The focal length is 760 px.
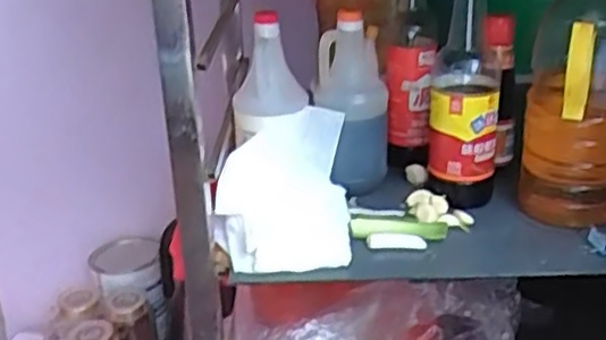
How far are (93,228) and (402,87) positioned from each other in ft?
2.31

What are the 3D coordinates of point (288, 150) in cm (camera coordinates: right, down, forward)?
(-1.6, -2.2, 85.1)

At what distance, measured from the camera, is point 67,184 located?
53.51 inches

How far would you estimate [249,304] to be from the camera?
2.785 feet

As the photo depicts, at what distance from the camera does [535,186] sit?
80.8 cm

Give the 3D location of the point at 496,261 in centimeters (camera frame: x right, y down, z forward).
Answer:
(19.0, 9.0, 74.6)

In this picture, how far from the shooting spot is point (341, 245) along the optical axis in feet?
2.86

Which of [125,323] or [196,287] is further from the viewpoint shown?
[125,323]

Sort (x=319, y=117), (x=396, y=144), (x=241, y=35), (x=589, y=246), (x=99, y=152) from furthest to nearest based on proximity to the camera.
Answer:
(x=99, y=152)
(x=241, y=35)
(x=396, y=144)
(x=319, y=117)
(x=589, y=246)

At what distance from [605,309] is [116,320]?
2.383ft

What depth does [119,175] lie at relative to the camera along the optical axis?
1.33 metres

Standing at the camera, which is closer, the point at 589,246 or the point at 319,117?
the point at 589,246

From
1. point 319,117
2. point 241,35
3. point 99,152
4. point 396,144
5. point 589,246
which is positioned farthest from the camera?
point 99,152

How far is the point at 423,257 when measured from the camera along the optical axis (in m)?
0.76

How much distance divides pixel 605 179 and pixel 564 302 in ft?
1.23

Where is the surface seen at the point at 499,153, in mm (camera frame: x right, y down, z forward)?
(236, -20, 908)

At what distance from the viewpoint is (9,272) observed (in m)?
1.40

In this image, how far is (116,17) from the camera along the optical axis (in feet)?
3.99

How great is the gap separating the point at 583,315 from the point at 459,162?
41.1 cm

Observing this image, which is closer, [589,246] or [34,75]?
[589,246]

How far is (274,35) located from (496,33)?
9.99 inches

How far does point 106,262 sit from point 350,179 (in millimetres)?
652

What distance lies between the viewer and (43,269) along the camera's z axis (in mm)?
1391
